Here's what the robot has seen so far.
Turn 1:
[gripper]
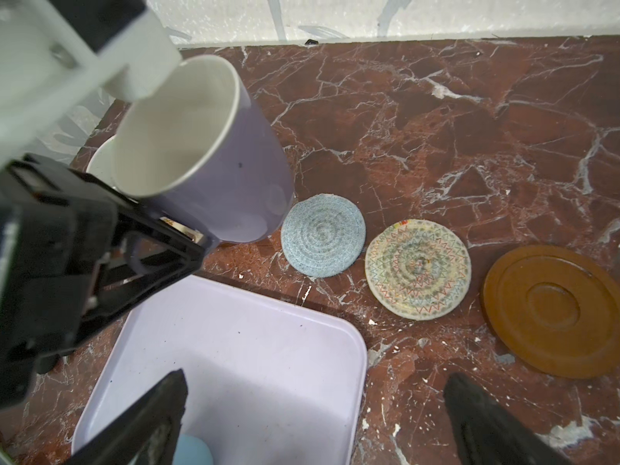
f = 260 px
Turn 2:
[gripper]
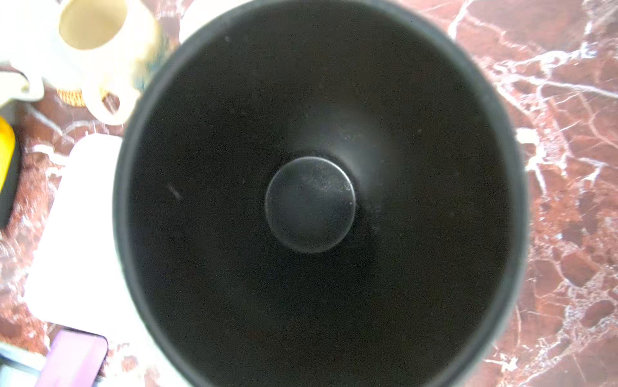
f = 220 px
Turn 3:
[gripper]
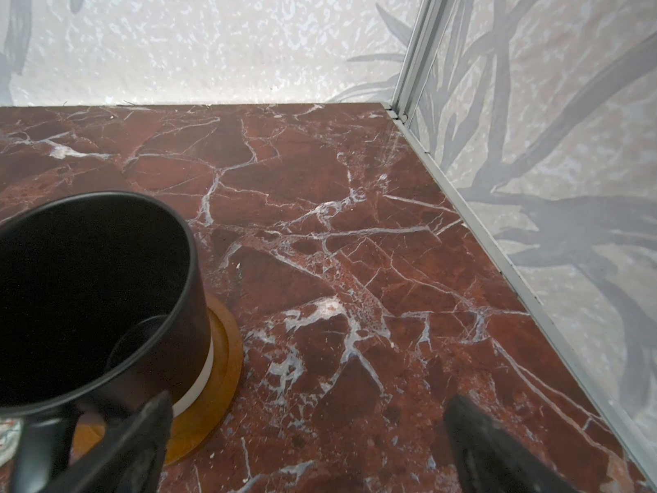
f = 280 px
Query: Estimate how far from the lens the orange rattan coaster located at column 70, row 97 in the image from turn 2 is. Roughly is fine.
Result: Roughly 33 centimeters.
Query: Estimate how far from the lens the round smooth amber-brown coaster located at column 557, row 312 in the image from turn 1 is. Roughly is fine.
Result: Its depth is about 23 centimeters.
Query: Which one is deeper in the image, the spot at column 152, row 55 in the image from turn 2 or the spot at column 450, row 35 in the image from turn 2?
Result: I'd go with the spot at column 450, row 35 in the image from turn 2.
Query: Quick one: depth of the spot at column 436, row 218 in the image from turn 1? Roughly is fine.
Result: Somewhere near 30 centimeters.
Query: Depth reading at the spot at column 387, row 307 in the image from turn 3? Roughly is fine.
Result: 24 centimeters, roughly.
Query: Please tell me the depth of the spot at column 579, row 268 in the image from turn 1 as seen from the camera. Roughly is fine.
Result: 24 centimeters or so.
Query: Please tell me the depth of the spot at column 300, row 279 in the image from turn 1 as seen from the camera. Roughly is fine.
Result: It's about 32 centimeters away.
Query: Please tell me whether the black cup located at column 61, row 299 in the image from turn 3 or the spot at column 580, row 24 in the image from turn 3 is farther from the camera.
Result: The spot at column 580, row 24 in the image from turn 3, it's more distant.
